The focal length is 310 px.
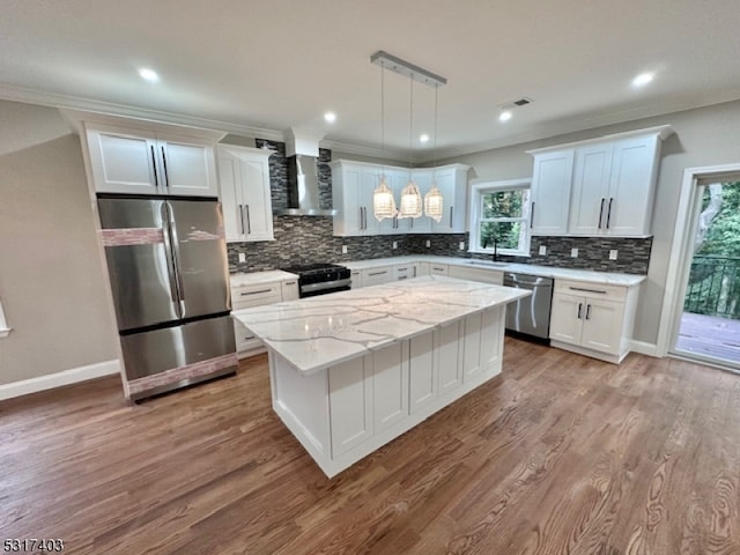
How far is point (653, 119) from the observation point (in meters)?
3.37

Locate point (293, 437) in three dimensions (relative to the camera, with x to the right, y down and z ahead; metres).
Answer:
(-0.57, 1.19, 2.31)

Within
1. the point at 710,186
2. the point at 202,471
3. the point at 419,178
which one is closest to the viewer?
the point at 202,471

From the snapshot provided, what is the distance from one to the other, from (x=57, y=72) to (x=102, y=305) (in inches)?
81.2

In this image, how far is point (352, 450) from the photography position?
2037mm

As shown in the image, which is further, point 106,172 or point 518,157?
point 518,157

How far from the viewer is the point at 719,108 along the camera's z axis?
3.02 meters

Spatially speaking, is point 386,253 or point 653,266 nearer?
point 653,266

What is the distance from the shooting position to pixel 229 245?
12.9 feet

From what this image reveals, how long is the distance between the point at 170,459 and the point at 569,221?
15.1 feet

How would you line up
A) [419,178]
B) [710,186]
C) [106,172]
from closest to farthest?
[106,172]
[710,186]
[419,178]

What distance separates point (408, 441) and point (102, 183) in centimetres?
310

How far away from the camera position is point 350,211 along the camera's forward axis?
4.73 metres

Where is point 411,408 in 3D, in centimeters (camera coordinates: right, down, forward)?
(31, 100, 237)

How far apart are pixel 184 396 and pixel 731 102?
5.83 meters

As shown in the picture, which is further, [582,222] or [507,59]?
[582,222]

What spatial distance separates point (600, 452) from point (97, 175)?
425 centimetres

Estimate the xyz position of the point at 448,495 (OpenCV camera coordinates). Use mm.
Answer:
(455, 1272, 1825)

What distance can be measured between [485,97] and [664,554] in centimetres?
345

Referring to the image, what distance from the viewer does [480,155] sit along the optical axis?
196 inches

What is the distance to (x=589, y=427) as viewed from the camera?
2.40 meters

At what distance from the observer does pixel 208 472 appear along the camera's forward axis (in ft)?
6.63

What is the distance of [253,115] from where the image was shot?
3.43 meters
